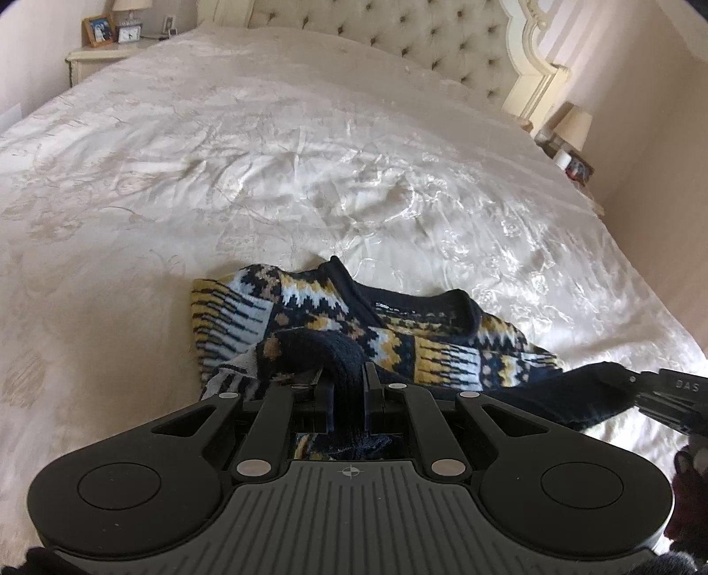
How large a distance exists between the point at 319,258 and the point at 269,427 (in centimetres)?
29.4

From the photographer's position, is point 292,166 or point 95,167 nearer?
point 95,167

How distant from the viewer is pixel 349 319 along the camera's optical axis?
1.022 feet

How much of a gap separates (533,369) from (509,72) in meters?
1.551

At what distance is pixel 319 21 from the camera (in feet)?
3.452

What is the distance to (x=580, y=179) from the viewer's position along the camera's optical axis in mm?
1480

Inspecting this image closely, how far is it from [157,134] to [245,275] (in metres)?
0.336

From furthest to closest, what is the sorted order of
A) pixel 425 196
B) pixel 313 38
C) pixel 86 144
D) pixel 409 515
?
pixel 313 38 → pixel 425 196 → pixel 86 144 → pixel 409 515

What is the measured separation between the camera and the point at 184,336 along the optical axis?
24.9cm

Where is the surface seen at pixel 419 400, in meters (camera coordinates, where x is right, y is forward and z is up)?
(0.020, 0.091, -0.031)

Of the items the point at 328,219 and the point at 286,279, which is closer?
the point at 286,279

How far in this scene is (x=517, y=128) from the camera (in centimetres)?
118.0

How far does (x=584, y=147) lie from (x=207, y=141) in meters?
2.004

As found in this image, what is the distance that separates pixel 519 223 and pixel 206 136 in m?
0.640

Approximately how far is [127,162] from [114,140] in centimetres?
8.2

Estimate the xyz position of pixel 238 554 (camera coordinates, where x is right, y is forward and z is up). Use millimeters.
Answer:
(-18, 37, -41)

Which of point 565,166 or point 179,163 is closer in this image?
point 179,163

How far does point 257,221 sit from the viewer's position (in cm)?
36.6

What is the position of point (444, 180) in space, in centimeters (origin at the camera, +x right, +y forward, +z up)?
(19.5, 63.1, 23.4)

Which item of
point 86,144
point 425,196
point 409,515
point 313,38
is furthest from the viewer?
point 313,38

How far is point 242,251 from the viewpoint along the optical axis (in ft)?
1.076

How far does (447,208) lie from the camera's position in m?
0.545

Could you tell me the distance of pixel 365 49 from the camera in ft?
3.348
